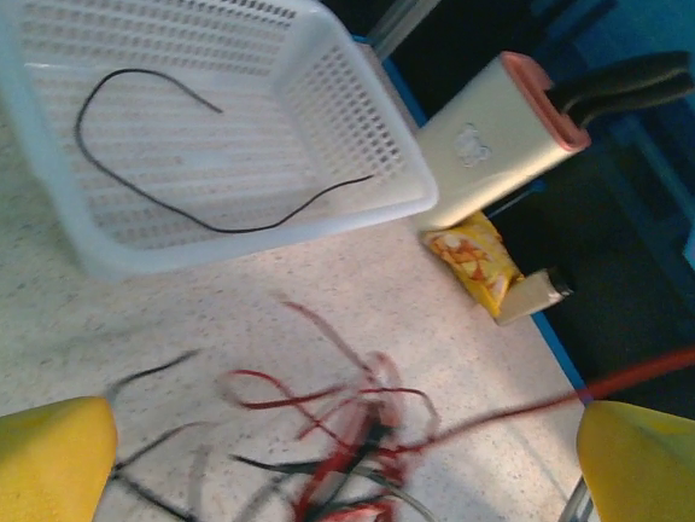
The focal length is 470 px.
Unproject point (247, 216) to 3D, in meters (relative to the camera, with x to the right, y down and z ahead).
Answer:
(-0.092, -0.041, 0.430)

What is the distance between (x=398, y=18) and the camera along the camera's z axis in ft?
2.554

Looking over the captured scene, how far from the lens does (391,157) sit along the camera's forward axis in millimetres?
485

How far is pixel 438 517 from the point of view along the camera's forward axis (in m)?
0.416

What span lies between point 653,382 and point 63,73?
31.15 inches

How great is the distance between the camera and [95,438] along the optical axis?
0.288 ft

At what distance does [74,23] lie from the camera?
358 mm

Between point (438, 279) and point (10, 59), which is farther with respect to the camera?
point (438, 279)

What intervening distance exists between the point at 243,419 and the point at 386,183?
272 millimetres

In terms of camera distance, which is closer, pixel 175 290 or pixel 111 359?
pixel 111 359

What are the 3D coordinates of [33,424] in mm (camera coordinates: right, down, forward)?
(-53, 27, 77)

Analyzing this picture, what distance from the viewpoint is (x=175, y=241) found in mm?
370

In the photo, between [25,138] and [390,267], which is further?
[390,267]

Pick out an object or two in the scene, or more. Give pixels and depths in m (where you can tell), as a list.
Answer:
- black wire (152, 198)
- yellow snack packet (477, 260): 0.591 m

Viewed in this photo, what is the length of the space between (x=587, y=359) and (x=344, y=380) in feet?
1.543

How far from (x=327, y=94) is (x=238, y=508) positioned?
0.405m

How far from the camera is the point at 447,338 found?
0.544 m

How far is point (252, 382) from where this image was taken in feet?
1.192
